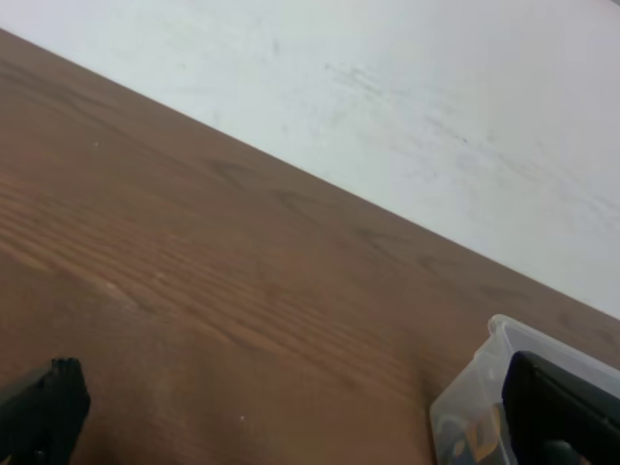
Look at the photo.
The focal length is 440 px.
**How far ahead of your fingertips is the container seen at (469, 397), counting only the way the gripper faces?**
15.4 cm

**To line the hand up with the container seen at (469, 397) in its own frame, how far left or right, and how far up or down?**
right: 13.1 cm / down: 17.6 cm

